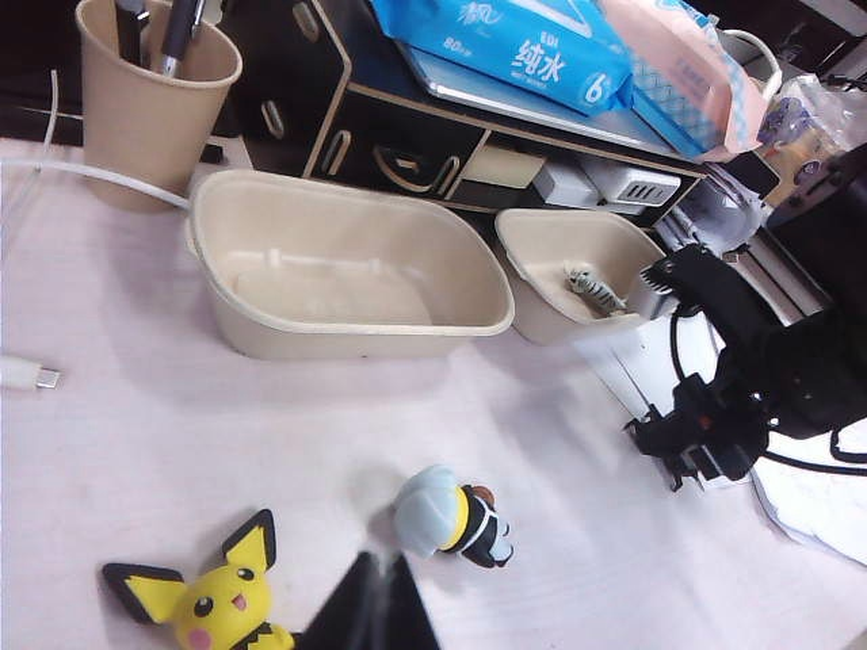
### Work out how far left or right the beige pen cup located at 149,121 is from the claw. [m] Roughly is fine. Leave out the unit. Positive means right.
-0.14

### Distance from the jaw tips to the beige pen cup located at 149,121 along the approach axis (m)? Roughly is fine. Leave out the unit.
0.25

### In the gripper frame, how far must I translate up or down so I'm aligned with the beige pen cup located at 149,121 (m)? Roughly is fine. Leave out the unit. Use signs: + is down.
-0.02

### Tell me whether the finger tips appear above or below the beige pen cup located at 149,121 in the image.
below

